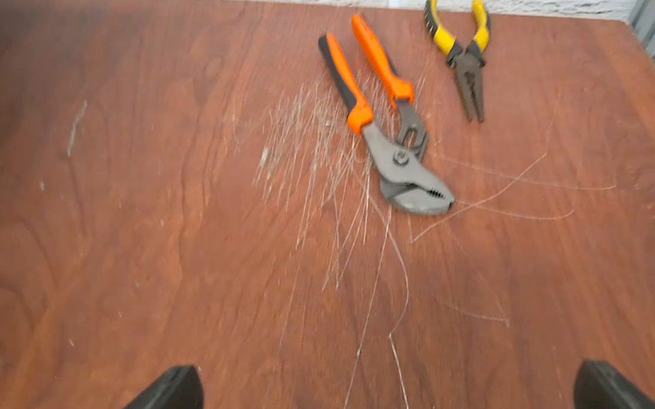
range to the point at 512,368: 19.5 centimeters
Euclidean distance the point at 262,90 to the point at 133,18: 16.0 centimeters
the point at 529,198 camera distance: 25.0 centimeters
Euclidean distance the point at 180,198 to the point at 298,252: 8.7 centimeters
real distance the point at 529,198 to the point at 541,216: 1.4 centimeters
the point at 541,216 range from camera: 24.2 centimeters
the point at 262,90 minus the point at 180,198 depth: 5.0 centimeters
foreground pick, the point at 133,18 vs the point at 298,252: the point at 298,252
